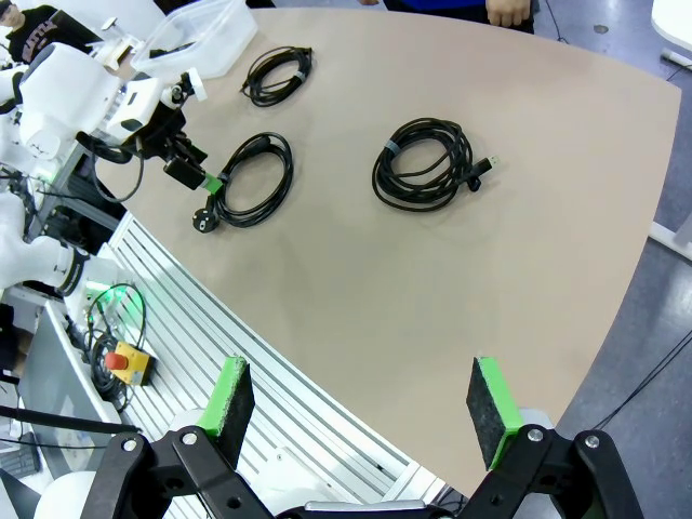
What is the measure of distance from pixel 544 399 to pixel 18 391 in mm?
1527

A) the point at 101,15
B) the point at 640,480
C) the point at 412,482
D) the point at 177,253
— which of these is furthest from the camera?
the point at 101,15

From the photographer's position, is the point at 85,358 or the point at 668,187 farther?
the point at 668,187

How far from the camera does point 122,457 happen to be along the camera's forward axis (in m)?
0.080

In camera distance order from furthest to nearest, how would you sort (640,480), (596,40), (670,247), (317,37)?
1. (596,40)
2. (670,247)
3. (640,480)
4. (317,37)

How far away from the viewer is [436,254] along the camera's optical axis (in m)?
0.447

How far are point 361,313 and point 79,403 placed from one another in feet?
2.646

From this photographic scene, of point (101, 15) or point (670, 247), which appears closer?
point (670, 247)

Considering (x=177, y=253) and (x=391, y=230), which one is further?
(x=177, y=253)

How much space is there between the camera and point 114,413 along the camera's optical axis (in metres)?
0.757

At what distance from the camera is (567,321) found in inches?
14.28

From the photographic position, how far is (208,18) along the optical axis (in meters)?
0.822

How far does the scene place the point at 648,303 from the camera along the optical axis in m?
1.038

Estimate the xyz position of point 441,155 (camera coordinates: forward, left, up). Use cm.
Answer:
(48.5, -12.3, 14.6)

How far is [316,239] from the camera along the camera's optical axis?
52.2cm

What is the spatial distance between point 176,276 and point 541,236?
751mm

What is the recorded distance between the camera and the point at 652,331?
1.003 metres

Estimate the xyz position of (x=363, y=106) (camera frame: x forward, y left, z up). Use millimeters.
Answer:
(571, -26, 249)

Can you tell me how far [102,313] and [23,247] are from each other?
0.275 meters

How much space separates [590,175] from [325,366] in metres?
0.395

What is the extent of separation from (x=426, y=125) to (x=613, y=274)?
300 mm

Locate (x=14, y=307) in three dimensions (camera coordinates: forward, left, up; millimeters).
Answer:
(1918, 2224, -268)

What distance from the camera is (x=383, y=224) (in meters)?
0.489
